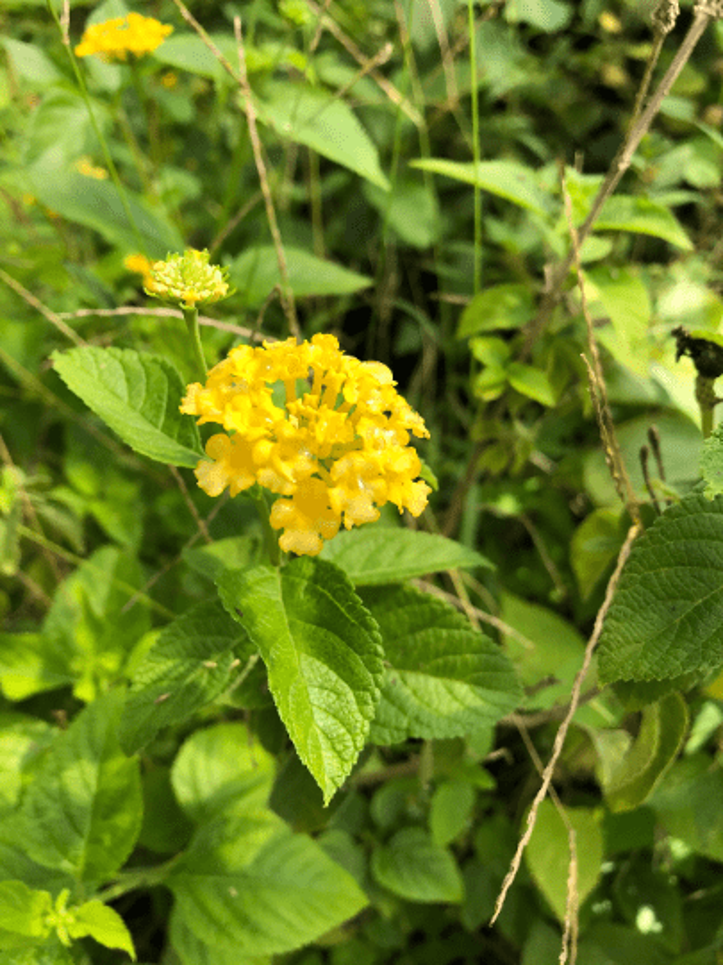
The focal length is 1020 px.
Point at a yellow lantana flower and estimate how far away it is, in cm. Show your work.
Position in the image: (309, 436)
Opposite edges: (195, 383), (427, 495)
Apparent size = √((427 − 195)² + (495 − 383)²) = 258 px
Actual size ≈ 3.6 cm
Depth = focal length × actual size / apparent size = 1020 × 3.6 / 258 = 14.2 cm
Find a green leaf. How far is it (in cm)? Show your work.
Position in the image: (313, 658)
Opposite edges: (282, 569), (350, 769)
Apparent size = √((350 − 282)² + (769 − 569)²) = 211 px
Actual size ≈ 3.0 cm
Depth = focal length × actual size / apparent size = 1020 × 3.0 / 211 = 14.5 cm
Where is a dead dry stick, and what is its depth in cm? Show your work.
Position in the image: (568, 717)
Opposite edges: (493, 921), (636, 524)
Apparent size = √((636 − 493)² + (921 − 524)²) = 422 px
Actual size ≈ 6.3 cm
Depth = focal length × actual size / apparent size = 1020 × 6.3 / 422 = 15.2 cm
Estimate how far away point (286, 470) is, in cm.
13.9
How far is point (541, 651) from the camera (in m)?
0.224
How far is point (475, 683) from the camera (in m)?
0.168
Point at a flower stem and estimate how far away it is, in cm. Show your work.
Position in the image: (195, 342)
Opposite edges: (190, 310), (202, 381)
Apparent size = √((202 − 190)² + (381 − 310)²) = 72 px
Actual size ≈ 1.1 cm
Depth = focal length × actual size / apparent size = 1020 × 1.1 / 72 = 15.6 cm
